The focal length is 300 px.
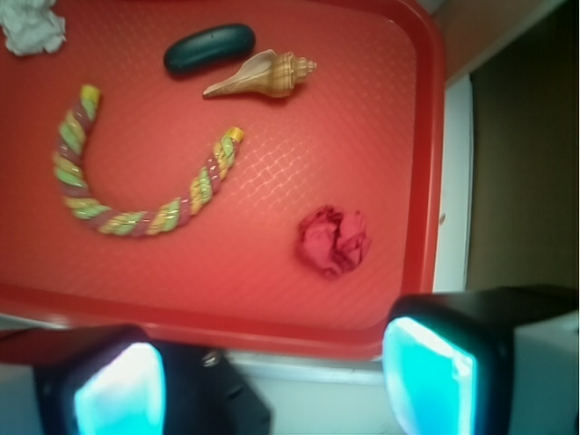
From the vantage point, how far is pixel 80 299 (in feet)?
0.727

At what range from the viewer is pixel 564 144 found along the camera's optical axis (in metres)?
0.172

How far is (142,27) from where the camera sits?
0.238m

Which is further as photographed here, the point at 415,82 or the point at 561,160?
the point at 415,82

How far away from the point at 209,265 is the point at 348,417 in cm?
16.3

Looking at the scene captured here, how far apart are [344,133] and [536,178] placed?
142 mm

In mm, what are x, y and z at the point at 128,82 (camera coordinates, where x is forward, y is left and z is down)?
(234, 119, -113)

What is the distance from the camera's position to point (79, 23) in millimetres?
234

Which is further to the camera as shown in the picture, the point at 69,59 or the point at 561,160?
the point at 69,59

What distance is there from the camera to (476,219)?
24.9cm

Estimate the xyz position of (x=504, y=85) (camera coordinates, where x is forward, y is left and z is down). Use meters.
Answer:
(0.221, -0.183, -0.109)

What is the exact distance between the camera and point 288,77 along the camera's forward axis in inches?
8.49

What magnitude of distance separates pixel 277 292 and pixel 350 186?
102 mm

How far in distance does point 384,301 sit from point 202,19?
10.91 inches

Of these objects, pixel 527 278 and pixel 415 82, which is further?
pixel 415 82

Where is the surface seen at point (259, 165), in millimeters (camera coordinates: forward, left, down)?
(236, 12, -45)

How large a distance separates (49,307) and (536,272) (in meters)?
0.350

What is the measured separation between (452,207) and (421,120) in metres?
0.080

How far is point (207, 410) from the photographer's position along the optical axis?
19.7 cm

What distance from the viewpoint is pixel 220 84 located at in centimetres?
23.3

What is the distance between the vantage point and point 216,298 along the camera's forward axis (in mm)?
227
